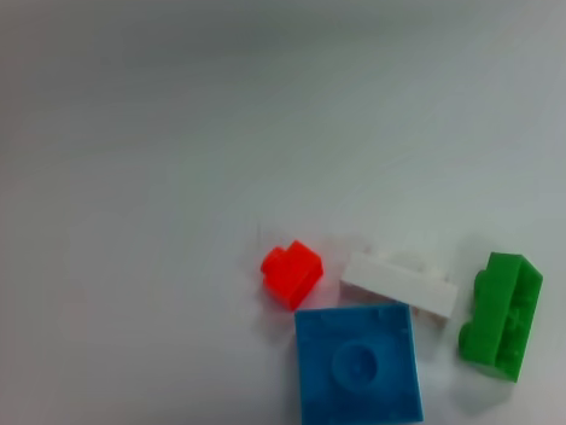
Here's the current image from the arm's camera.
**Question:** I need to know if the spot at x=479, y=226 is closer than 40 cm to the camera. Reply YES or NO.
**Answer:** YES

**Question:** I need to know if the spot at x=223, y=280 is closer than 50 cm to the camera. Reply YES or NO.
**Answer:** YES

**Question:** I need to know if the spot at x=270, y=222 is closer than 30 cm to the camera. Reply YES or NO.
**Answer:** YES

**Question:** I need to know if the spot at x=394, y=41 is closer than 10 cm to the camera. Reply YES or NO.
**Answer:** NO

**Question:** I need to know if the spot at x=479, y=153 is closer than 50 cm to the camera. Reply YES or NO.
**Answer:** YES

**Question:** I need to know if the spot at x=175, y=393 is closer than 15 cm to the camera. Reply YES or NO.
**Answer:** NO

